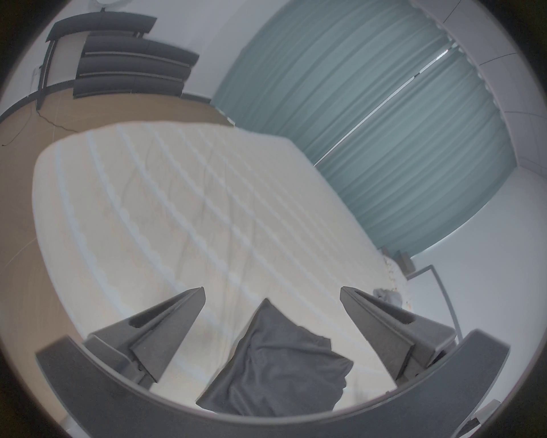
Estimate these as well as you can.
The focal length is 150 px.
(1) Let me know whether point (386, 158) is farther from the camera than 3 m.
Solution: No
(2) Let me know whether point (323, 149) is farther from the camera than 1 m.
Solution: Yes
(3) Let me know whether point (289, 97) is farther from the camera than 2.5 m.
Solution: No
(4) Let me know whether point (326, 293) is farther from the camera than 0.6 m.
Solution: No
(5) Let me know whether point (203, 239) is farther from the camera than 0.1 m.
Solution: Yes
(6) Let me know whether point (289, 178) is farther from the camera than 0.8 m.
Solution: No
